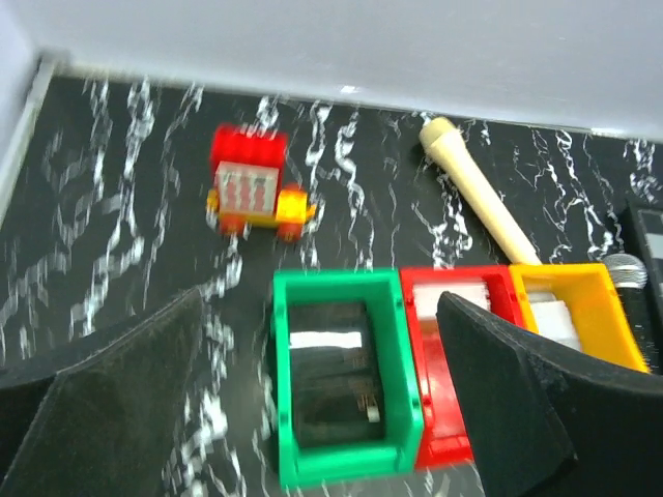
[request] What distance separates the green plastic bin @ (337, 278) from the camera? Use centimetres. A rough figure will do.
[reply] 38 centimetres
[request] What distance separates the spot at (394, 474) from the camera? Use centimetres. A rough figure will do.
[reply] 39 centimetres
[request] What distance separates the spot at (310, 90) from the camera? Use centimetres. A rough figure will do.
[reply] 56 centimetres
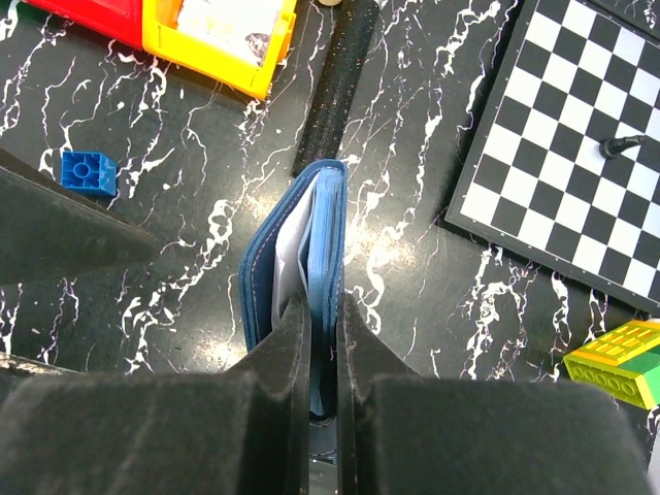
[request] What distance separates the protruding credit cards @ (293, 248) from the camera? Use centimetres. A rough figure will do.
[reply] 14 centimetres
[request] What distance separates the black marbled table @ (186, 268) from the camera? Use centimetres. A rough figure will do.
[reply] 40 centimetres
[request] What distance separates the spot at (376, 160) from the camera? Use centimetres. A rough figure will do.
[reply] 44 centimetres
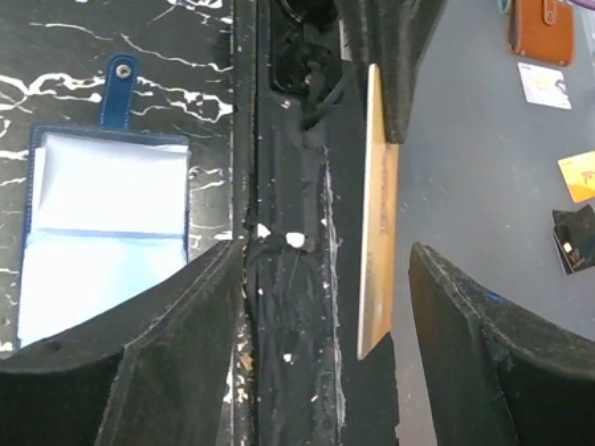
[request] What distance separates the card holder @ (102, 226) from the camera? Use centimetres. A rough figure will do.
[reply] 35 centimetres
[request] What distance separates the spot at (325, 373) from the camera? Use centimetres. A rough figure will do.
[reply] 40 centimetres
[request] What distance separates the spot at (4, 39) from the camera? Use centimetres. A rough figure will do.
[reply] 36 centimetres
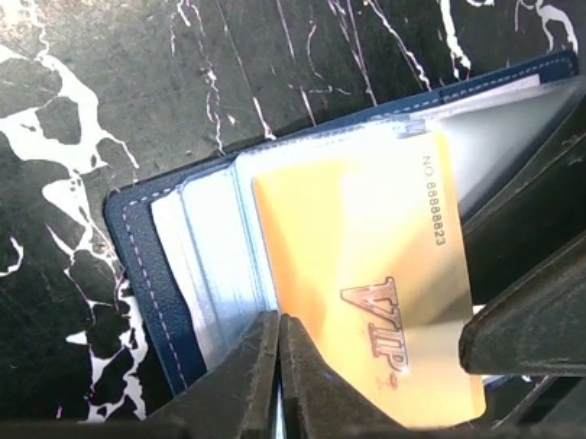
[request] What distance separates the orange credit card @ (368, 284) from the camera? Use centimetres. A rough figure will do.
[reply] 15 centimetres
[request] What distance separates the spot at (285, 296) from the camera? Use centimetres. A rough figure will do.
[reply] 15 centimetres
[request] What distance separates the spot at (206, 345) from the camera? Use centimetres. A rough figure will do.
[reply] 14 centimetres
